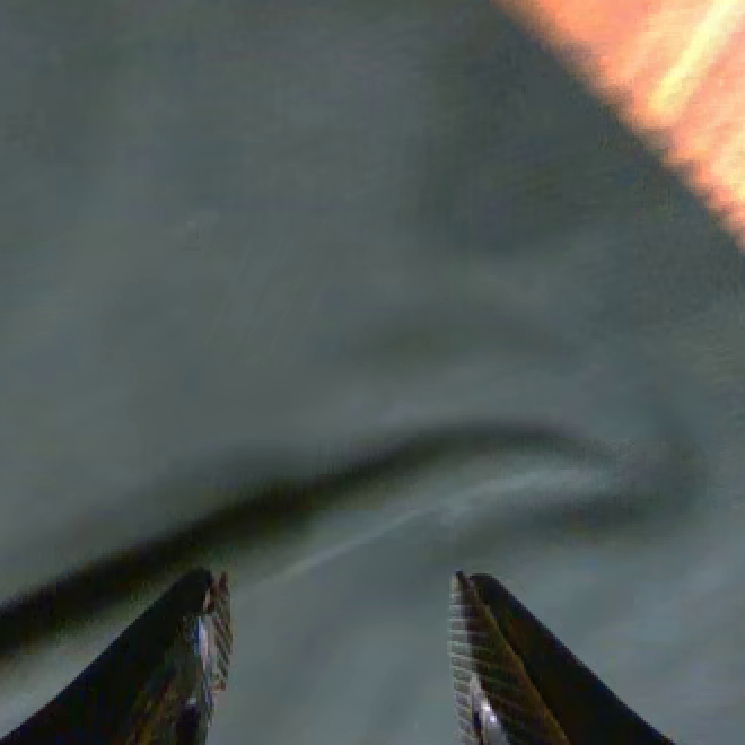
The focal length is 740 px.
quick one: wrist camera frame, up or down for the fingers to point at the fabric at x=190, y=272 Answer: up
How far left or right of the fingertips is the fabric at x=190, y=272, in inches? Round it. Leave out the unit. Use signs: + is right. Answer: -1
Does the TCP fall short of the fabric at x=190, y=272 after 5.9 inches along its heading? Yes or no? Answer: No
